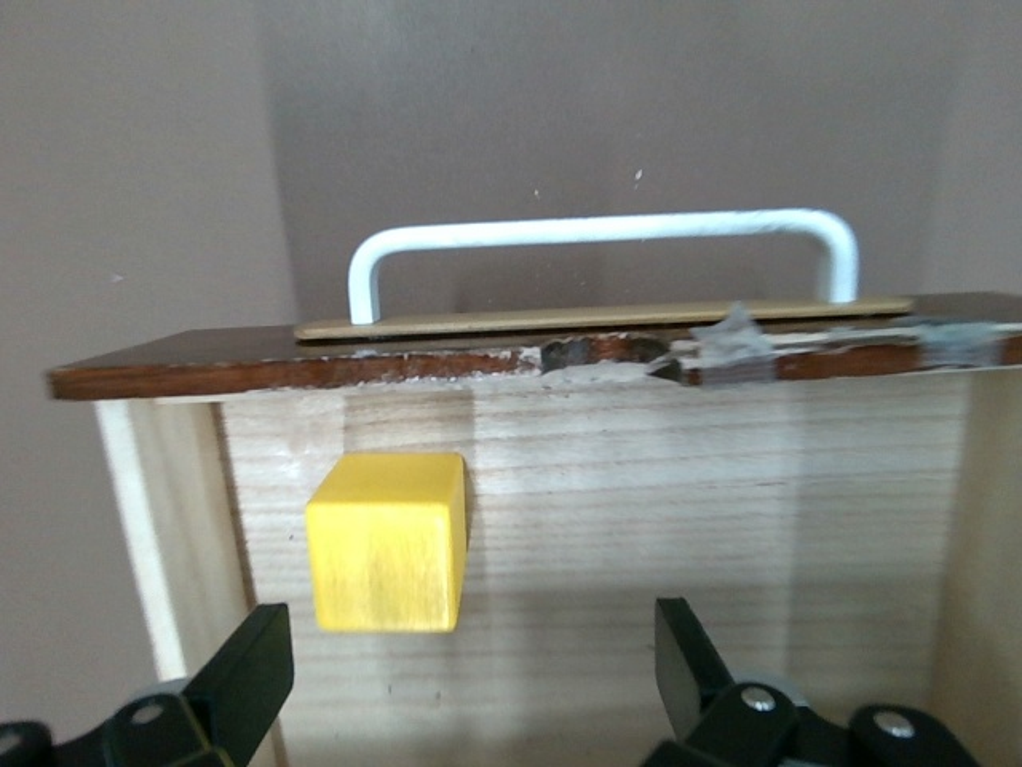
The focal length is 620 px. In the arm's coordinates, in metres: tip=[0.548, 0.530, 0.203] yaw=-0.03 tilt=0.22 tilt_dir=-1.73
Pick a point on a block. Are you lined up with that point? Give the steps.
Block: pixel (388, 542)
Spot straight below the gripper: (490, 471)
Offset right in the picture ≈ -0.029 m
Offset up in the picture ≈ 0.002 m
Picture right, in the arm's axes = (cos(yaw), sin(yaw)) = (cos(-0.03), sin(-0.03)) = (1.000, -0.030)
Picture up, in the arm's axes = (-sin(yaw), cos(yaw)) = (0.030, 1.000)
Move = offset right · picture right + offset up · picture up = -0.029 · (1.000, -0.030) + 0.002 · (0.030, 1.000) = (-0.029, 0.003) m
Goal = tip + move = (0.548, 0.530) + (-0.029, 0.003) = (0.519, 0.533) m
Length of the move = √((-0.029)² + 0.003²) = 0.029 m
Lined up (within 0.02 m)? 0.029 ≥ 0.02, so no
